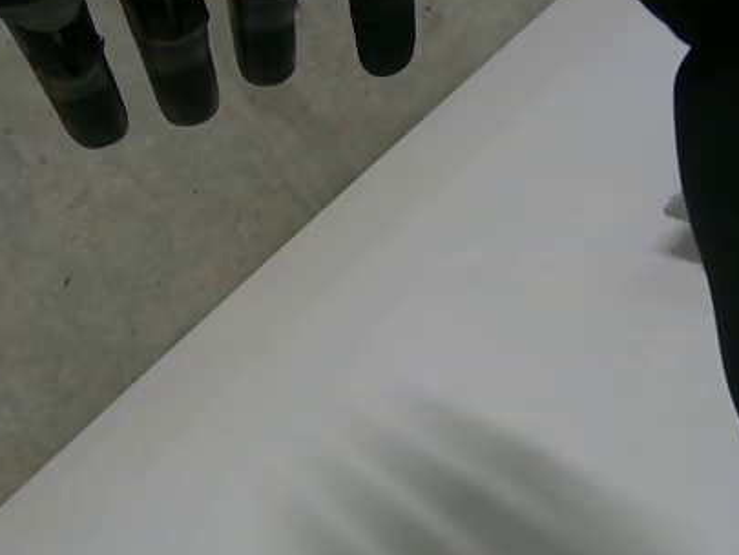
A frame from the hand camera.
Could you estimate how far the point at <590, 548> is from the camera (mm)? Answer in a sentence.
From the lens, the point at <590, 548> is about 218 mm away.
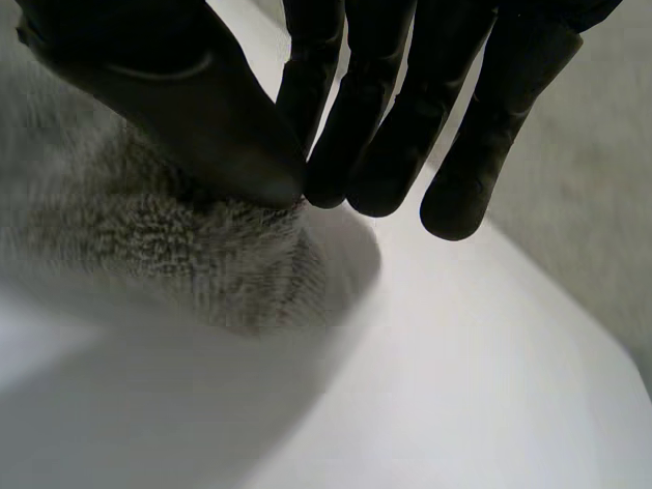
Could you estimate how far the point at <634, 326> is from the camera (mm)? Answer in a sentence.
From the lens, the point at <634, 326> is about 603 mm away.
